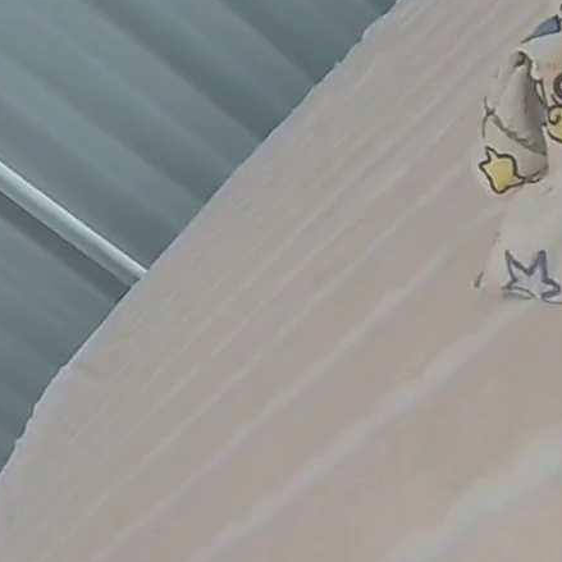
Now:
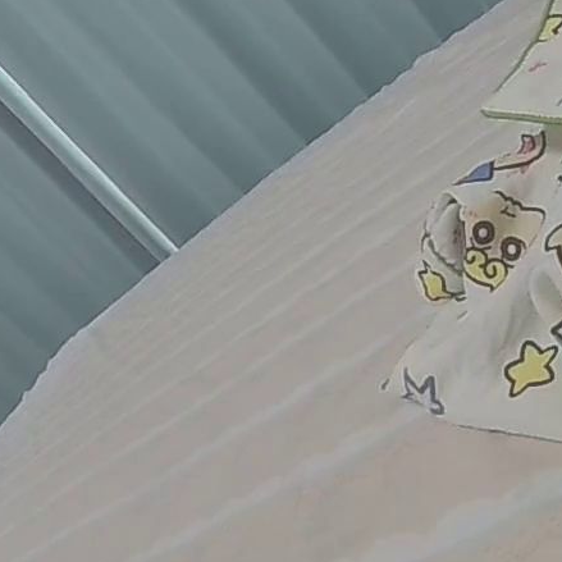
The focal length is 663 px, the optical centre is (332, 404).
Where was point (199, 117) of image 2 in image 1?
[150, 134]
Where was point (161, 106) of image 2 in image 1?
[111, 129]
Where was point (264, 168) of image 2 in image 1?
[225, 175]
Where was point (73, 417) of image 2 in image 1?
[79, 447]
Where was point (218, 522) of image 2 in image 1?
[295, 491]
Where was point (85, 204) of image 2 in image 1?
[47, 242]
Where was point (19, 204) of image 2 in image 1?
out of view
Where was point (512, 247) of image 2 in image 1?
out of view
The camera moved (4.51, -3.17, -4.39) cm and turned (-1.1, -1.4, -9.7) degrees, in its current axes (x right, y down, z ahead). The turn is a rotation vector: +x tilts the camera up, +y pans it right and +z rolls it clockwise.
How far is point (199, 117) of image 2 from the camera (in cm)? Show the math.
In image 1: (150, 134)
Lens distortion: too large to triangulate
Depth ≈ 148.2 cm
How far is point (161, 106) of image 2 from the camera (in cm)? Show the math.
In image 1: (111, 129)
Lens distortion: too large to triangulate
Depth ≈ 147.5 cm
